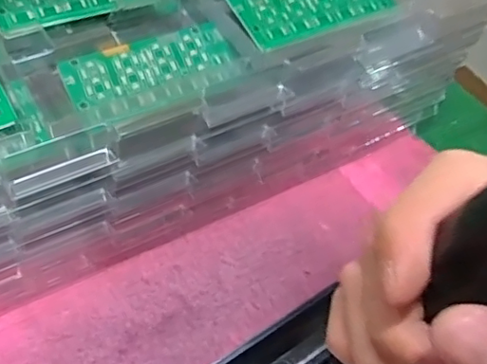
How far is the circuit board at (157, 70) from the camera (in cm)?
30.9
